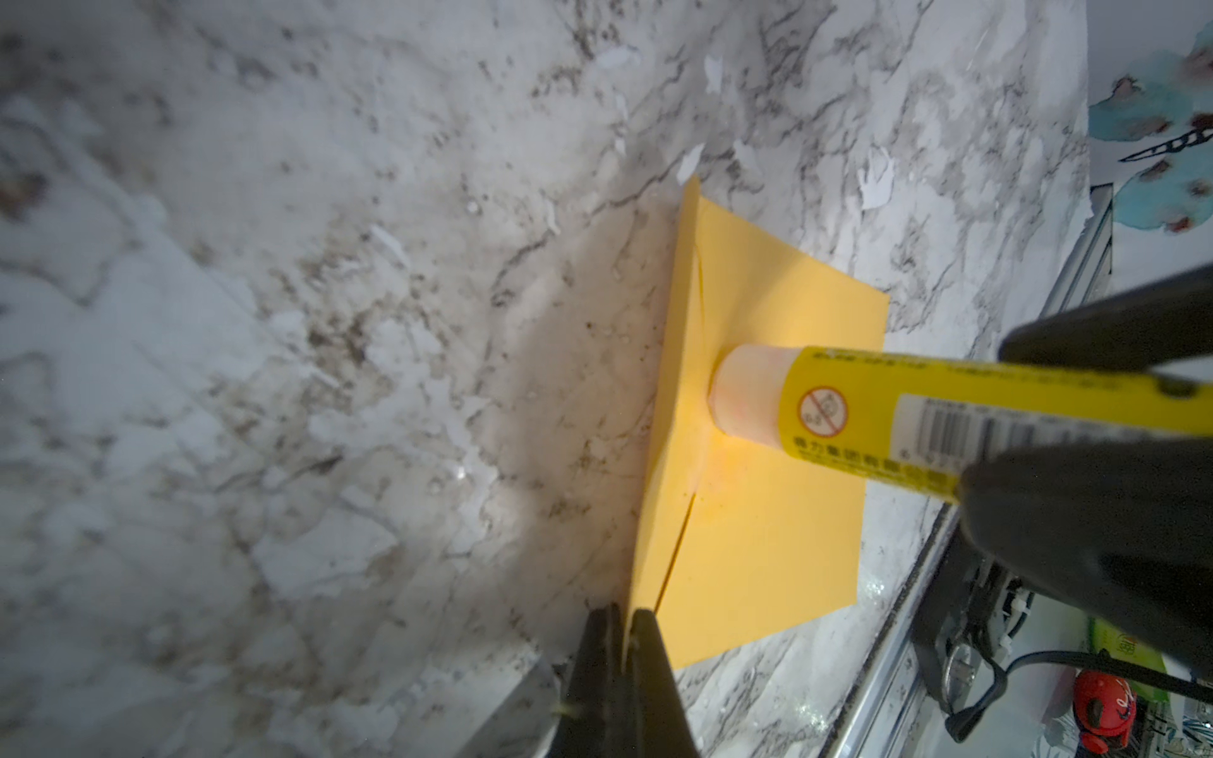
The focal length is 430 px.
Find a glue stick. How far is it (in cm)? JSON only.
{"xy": [886, 417], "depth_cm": 7.2}
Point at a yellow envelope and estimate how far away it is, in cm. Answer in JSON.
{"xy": [747, 541], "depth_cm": 11.3}
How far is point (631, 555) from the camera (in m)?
0.099
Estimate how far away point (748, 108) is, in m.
0.107
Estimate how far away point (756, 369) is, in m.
0.091
